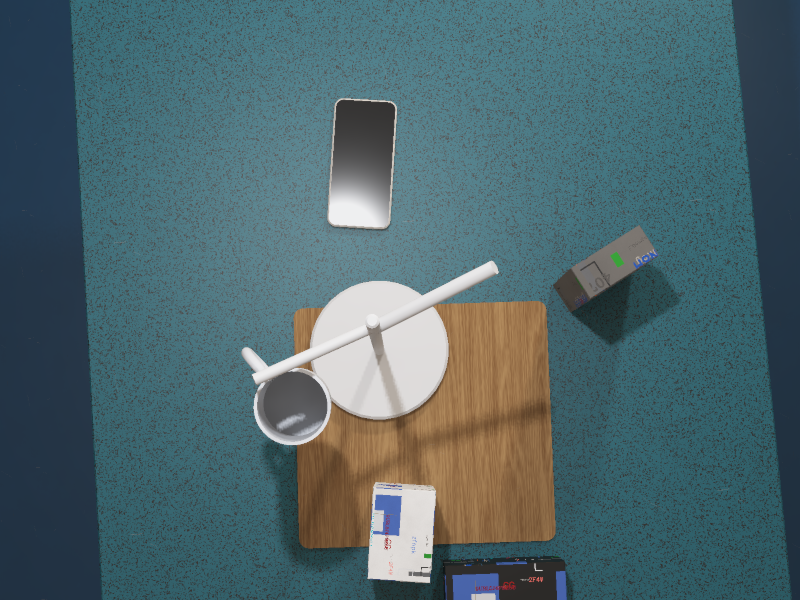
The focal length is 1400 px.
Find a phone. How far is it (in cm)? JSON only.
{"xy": [362, 164], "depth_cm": 163.6}
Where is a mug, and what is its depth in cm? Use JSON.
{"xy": [290, 403], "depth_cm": 137.9}
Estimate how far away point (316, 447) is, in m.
1.611
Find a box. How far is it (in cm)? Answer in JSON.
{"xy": [605, 268], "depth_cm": 146.1}
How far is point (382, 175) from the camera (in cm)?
163.5
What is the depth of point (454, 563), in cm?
155.2
